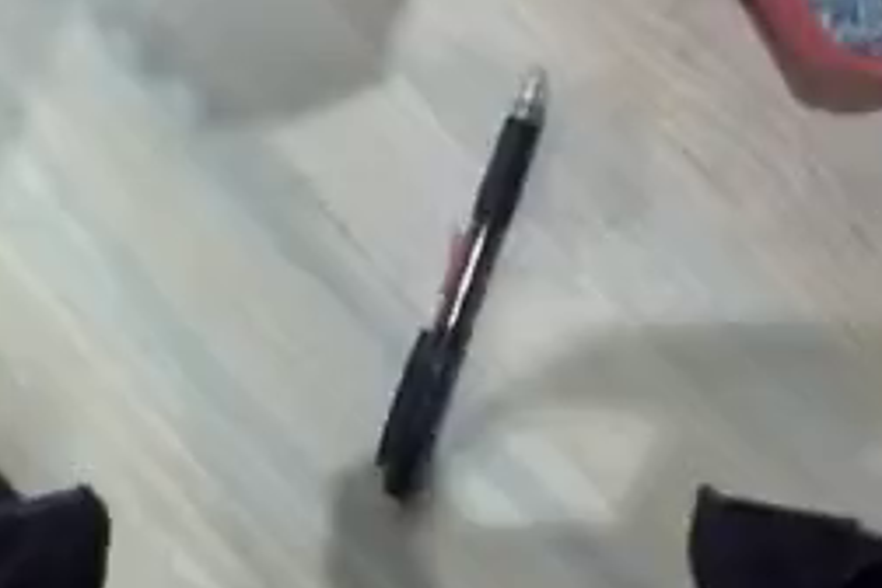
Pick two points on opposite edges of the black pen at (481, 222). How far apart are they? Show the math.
Actual size ≈ 14.2 cm
Endpoints: (390, 494), (533, 72)
Size in pixels = √((533 − 390)² + (494 − 72)²) = 446 px
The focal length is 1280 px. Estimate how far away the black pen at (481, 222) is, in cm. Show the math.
Distance from the camera = focal length × actual size / size in pixels = 1280 × 14.2 / 446 = 40.8 cm
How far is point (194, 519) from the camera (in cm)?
44.5
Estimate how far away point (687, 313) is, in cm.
40.5
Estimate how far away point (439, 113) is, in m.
0.415
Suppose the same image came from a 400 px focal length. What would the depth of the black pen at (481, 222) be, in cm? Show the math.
Distance from the camera = focal length × actual size / size in pixels = 400 × 14.2 / 446 = 12.7 cm
